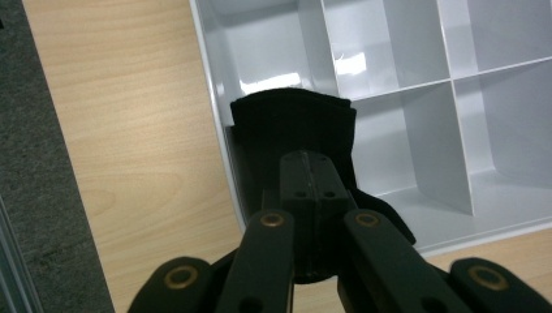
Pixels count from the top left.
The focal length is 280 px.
* **nearer item, the point at x=486, y=249 vs the point at x=65, y=80:** The point at x=65, y=80.
* **Distance (the point at x=486, y=249, the point at x=138, y=67):** 29 centimeters.
* **measured depth of the point at x=98, y=261:** 80 centimeters.
* **lens-to-point at x=421, y=94 distance:** 18 centimeters.
* **the point at x=332, y=21 depth value:** 20 centimeters.
* **distance from camera to the point at x=138, y=67:** 19 centimeters.
* **depth to the point at x=215, y=112:** 12 centimeters.
